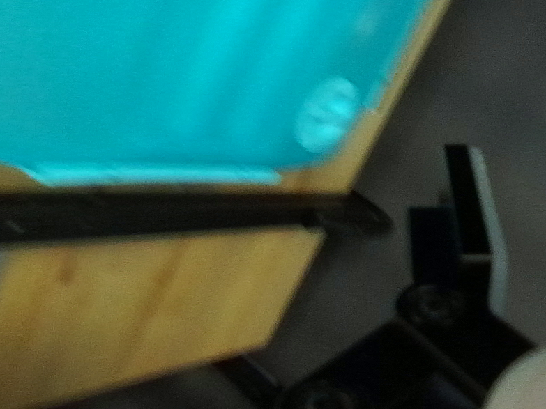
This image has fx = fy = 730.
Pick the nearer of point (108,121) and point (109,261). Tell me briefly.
Point (108,121), by the look of it.
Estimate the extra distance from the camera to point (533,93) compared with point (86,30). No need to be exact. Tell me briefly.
Roughly 394 millimeters farther from the camera.
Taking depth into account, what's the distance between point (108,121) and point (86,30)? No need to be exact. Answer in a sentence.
I get 40 millimeters.
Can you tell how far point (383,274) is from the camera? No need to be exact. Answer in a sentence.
It's 733 millimeters away.
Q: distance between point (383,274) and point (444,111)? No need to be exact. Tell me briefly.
Around 175 millimeters.
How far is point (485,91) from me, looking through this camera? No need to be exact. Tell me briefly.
Depth: 674 millimeters.
